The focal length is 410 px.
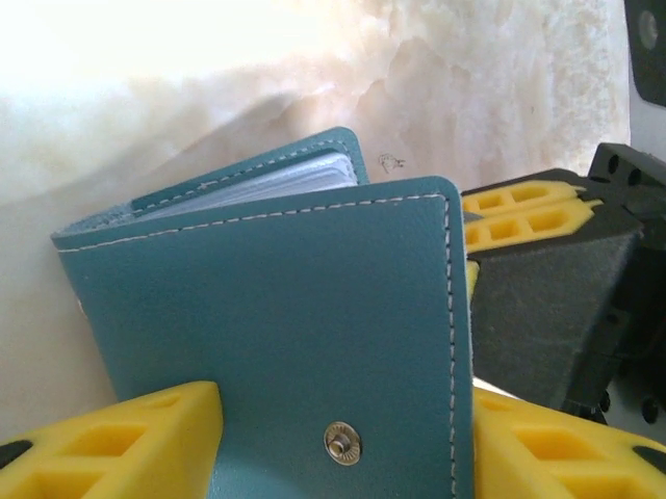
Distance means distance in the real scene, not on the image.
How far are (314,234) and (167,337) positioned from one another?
0.039m

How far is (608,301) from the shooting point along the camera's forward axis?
10.0cm

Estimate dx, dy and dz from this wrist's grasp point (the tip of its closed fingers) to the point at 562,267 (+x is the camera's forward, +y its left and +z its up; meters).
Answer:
(0.003, -0.056, 0.031)

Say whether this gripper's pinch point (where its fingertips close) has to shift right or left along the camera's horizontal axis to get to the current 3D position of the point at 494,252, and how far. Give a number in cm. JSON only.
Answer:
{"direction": "right", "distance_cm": 4.2}

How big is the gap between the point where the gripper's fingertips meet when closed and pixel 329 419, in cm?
1.4

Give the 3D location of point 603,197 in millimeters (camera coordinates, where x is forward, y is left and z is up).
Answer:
(112, -77, 16)

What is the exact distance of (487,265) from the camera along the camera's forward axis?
0.336 feet

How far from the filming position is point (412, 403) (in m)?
0.074

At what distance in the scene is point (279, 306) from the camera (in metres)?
0.076

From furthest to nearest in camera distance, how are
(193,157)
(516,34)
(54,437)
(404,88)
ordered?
(516,34), (404,88), (193,157), (54,437)

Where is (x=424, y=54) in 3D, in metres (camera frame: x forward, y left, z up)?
(0.170, -0.041, 0.083)

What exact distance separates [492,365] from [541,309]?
23 mm

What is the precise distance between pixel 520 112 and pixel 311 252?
22.4 cm

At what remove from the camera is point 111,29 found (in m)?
0.089

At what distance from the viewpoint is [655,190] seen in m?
0.111

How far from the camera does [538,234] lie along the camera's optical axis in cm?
10.5

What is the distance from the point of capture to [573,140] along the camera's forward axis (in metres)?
0.316

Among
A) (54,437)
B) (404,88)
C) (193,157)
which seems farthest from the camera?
(404,88)

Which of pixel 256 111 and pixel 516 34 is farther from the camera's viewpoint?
pixel 516 34

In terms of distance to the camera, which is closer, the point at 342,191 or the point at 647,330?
the point at 342,191

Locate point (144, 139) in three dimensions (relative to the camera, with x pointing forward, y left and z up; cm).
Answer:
(9.5, 4.2, 2.6)

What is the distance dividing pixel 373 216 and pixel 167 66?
6.7cm

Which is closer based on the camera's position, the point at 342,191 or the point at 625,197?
the point at 342,191

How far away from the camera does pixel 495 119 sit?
0.220 meters

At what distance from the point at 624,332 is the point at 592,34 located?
0.337 m

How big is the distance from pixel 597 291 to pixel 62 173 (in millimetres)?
124

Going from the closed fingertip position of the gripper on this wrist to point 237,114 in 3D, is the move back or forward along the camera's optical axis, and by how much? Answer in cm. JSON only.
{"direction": "forward", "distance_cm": 1.7}
